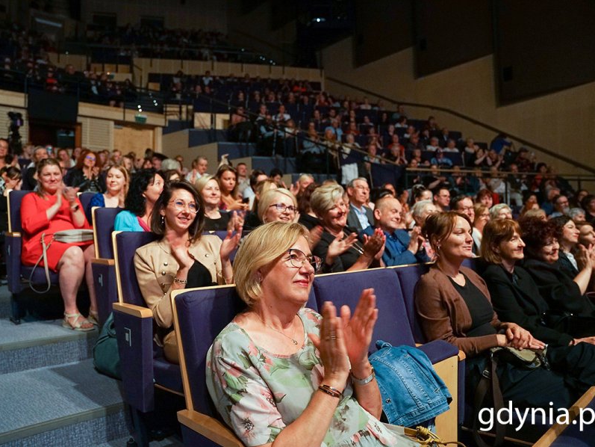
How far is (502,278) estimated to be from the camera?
2.17 metres

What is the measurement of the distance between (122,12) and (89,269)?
13522 mm

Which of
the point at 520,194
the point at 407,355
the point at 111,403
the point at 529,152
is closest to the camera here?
the point at 407,355

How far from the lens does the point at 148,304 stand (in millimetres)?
1748

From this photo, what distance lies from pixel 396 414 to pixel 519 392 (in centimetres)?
64

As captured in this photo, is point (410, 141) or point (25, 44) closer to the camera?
point (410, 141)

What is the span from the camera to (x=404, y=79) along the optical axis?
11246 mm

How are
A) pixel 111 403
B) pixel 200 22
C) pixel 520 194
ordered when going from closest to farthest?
pixel 111 403, pixel 520 194, pixel 200 22

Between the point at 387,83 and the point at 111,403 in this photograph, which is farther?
the point at 387,83

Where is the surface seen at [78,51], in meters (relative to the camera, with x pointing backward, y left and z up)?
(-11.93, 5.27, 4.13)

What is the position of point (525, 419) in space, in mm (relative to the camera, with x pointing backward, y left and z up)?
(-1701, -765, -659)

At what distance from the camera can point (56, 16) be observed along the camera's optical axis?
13.2 metres

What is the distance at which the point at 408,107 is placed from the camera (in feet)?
36.4

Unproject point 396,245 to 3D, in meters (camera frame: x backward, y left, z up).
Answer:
(-2.76, -0.54, -0.12)

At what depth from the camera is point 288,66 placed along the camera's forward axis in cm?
1301

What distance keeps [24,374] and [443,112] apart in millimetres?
9674

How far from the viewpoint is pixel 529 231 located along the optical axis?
249 cm

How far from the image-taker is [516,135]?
29.4 ft

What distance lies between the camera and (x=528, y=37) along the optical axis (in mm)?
8634

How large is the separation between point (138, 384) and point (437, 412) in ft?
3.03

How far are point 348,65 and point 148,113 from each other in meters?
5.51

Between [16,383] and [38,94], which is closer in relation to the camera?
[16,383]

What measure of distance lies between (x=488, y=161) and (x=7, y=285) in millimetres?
6937
